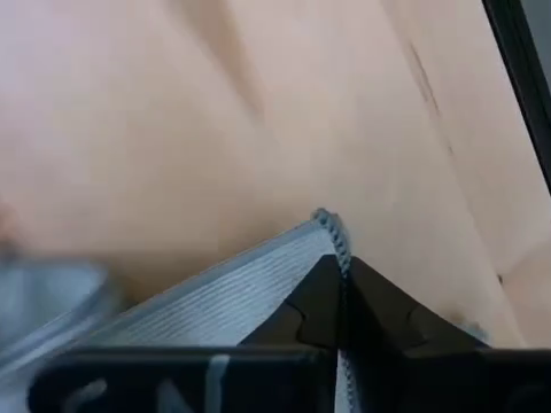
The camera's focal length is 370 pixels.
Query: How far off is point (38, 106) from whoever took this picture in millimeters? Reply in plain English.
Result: About 140 mm.
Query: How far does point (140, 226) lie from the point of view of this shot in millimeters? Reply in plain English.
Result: 154 mm, roughly.
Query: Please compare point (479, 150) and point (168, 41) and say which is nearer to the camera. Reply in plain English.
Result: Point (168, 41) is in front.
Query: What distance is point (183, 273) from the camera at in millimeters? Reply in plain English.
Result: It's about 161 mm away.
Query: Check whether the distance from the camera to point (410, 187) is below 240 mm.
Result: yes
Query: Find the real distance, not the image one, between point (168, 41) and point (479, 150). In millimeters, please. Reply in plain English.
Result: Approximately 167 mm.
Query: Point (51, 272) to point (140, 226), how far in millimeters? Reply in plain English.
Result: ~35 mm
